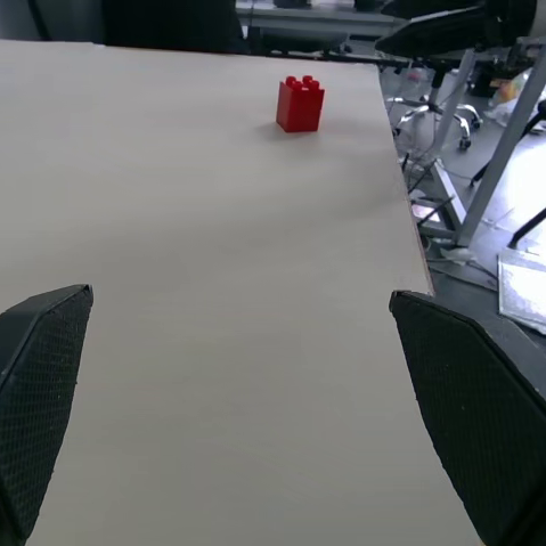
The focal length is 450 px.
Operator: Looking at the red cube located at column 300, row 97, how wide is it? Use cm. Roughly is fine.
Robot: approx. 4 cm
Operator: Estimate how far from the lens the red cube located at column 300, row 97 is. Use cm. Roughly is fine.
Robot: approx. 42 cm
